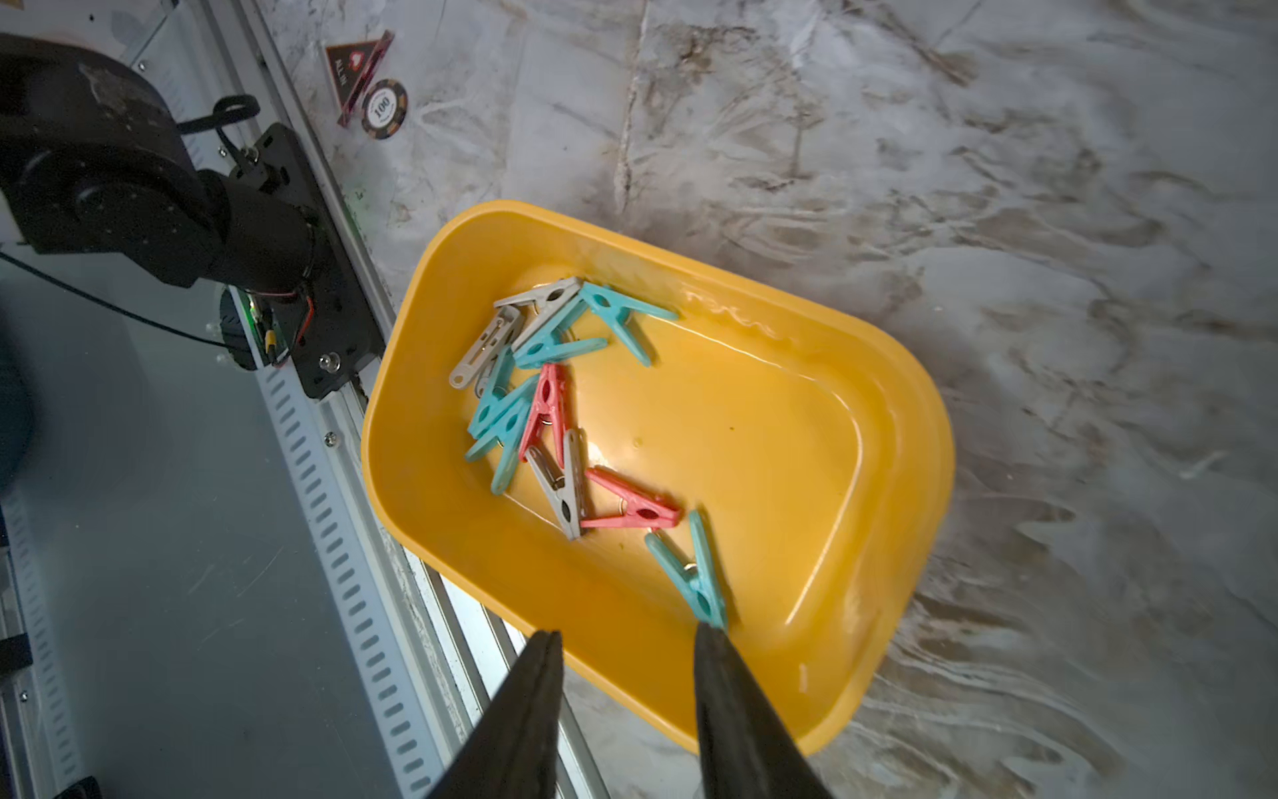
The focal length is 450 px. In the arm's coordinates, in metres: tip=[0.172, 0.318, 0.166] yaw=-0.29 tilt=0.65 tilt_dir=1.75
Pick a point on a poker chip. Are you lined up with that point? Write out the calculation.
Poker chip: pixel (385, 106)
Spot straight below the gripper: (724, 534)
Error right in the image ≈ -0.236 m
Error up in the image ≈ 0.269 m
Image right, in the arm's axes = (cos(yaw), sin(yaw)) = (cos(-0.29), sin(-0.29)) = (0.958, -0.286)
Image up, in the arm's axes = (-sin(yaw), cos(yaw)) = (0.286, 0.958)
Move = error right * image right + error up * image up = -0.236 * (0.958, -0.286) + 0.269 * (0.286, 0.958) = (-0.149, 0.325) m
Goal = tip + move = (0.172, 0.318) + (-0.149, 0.325) = (0.023, 0.643) m
Distance to move = sqrt((-0.149)^2 + 0.325^2) = 0.358 m
Lined up (within 0.02 m)? 0.358 >= 0.02, so no
